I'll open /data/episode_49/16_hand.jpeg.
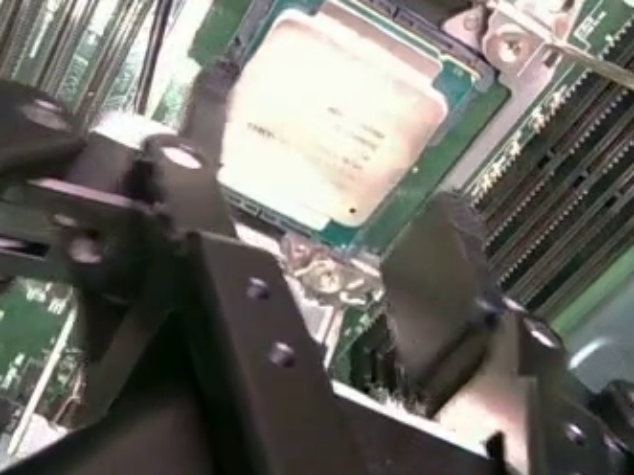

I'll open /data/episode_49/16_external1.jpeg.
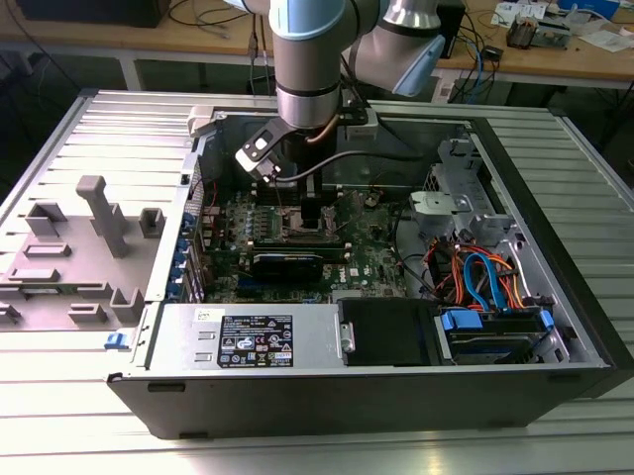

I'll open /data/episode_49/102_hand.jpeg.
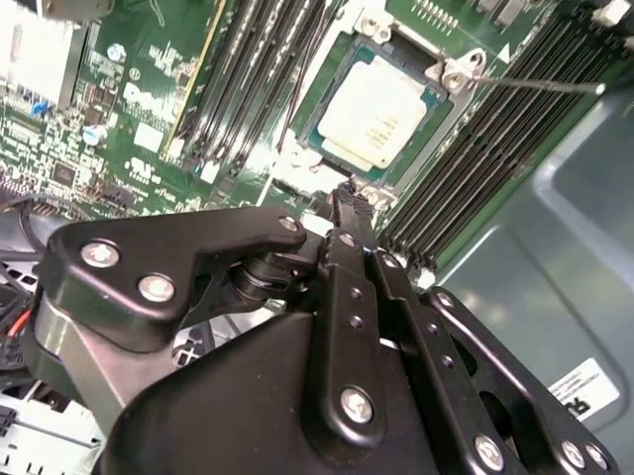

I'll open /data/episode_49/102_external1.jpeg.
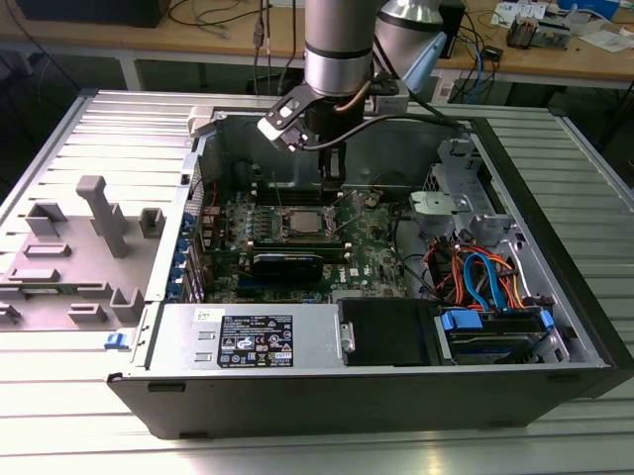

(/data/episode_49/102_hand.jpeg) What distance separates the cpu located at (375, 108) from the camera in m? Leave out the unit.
0.187
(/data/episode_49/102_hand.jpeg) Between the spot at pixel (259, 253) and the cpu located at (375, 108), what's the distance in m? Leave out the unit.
0.113
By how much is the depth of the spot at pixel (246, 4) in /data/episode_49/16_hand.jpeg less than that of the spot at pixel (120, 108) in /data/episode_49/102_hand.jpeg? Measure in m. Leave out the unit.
0.045
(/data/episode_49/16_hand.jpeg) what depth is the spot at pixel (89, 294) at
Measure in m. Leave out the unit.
0.106
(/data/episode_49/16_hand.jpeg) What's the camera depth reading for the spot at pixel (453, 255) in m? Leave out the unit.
0.138
